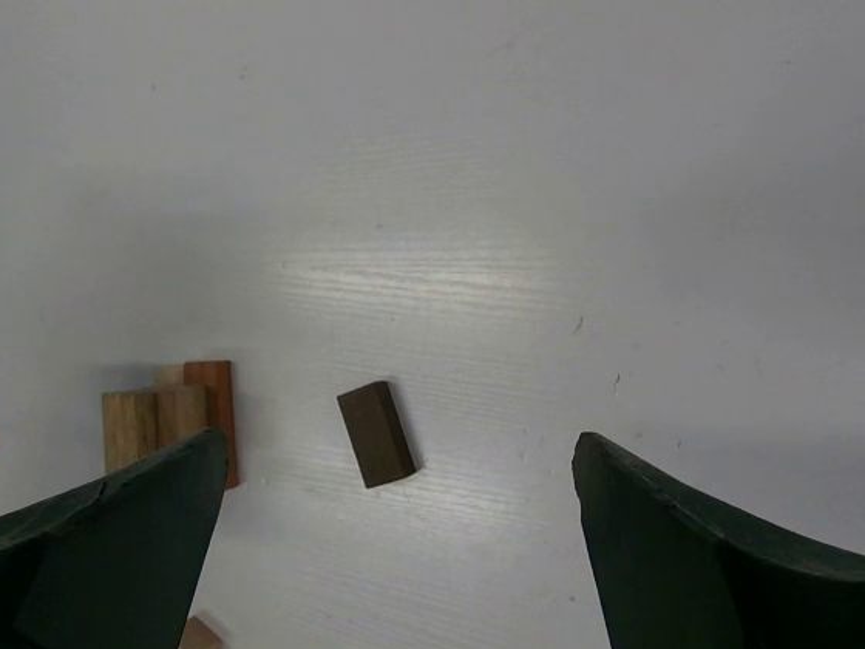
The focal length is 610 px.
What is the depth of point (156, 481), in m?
0.11
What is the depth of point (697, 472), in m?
0.31
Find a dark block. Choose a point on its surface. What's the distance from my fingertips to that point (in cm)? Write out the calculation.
Where the fingertips would meet: pixel (398, 443), depth ≈ 14.9 cm
Dark block: pixel (368, 408), depth ≈ 36.6 cm
Forward = object depth − fingertip depth = 36.6 − 14.9 = 21.7 cm
Right of the fingertips ≈ -2.6 cm
Down from the fingertips ≈ 0.6 cm
Total distance = √(forward² + right² + down²) = √(21.7² + (-2.6)² + 0.6²) = 21.9 cm
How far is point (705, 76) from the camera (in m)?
0.29
